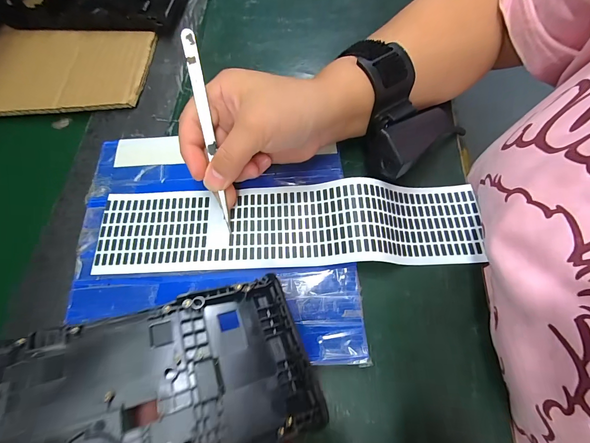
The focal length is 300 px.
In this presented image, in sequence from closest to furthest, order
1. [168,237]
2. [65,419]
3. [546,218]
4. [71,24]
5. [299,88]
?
[65,419] → [546,218] → [299,88] → [168,237] → [71,24]

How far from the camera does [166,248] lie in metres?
0.22

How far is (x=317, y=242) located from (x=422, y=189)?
10.2 cm

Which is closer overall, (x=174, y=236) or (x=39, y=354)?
(x=39, y=354)

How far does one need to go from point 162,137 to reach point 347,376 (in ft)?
0.80

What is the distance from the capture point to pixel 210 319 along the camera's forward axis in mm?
148

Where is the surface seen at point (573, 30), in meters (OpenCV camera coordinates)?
(0.190, -0.130, 0.214)

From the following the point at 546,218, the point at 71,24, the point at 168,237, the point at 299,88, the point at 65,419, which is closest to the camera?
the point at 65,419

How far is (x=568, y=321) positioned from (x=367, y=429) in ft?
0.41

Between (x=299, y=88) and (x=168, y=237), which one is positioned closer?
(x=299, y=88)

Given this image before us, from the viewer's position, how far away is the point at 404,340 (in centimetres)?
20.5

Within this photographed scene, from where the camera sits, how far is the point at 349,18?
1.143 ft

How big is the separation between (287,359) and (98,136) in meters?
0.27

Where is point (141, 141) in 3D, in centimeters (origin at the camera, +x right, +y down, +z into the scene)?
(-13.7, -7.1, 26.7)

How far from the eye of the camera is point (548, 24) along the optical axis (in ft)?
0.73

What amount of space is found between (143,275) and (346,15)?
347 mm

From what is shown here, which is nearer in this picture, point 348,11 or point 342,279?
point 342,279

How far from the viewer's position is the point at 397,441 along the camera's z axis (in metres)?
0.18

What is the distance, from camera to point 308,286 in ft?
0.70

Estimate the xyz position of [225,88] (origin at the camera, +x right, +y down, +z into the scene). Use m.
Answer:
(-0.045, -0.085, 0.195)

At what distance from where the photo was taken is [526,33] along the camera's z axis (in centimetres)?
23.5

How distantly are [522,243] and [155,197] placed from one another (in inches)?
9.82

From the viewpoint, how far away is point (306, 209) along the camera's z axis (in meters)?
0.23
